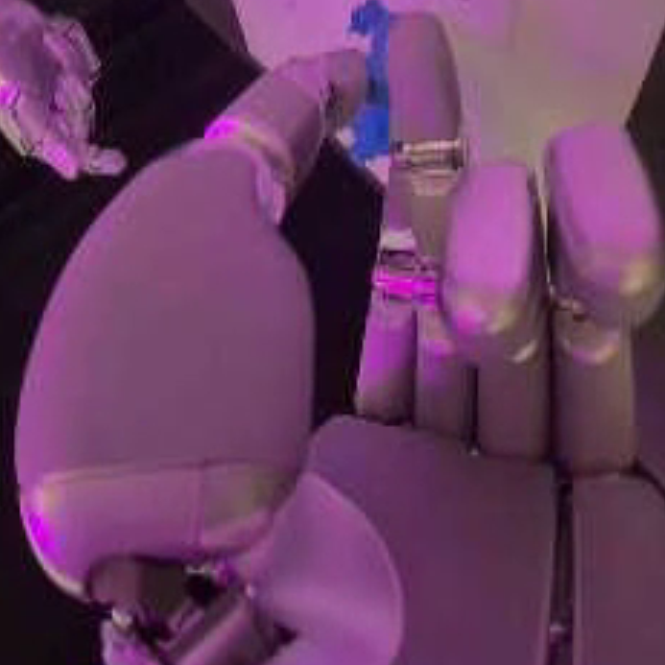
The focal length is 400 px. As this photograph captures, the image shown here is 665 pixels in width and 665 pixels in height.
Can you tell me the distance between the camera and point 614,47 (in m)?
0.086

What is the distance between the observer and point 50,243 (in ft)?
3.001

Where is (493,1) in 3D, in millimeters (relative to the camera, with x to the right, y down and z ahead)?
(58, -90, 106)

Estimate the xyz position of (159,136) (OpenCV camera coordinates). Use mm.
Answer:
(-488, -410, 949)

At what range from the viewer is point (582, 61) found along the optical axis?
9.9cm

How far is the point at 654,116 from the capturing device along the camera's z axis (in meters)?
0.091

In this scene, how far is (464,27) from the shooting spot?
124mm

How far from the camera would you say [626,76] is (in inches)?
3.52

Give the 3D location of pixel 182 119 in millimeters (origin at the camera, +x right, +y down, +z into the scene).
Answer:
(-426, -453, 954)

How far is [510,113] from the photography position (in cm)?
14.2

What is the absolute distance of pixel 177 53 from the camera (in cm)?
102.3

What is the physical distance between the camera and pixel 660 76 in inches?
3.16

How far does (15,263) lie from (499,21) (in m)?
1.283
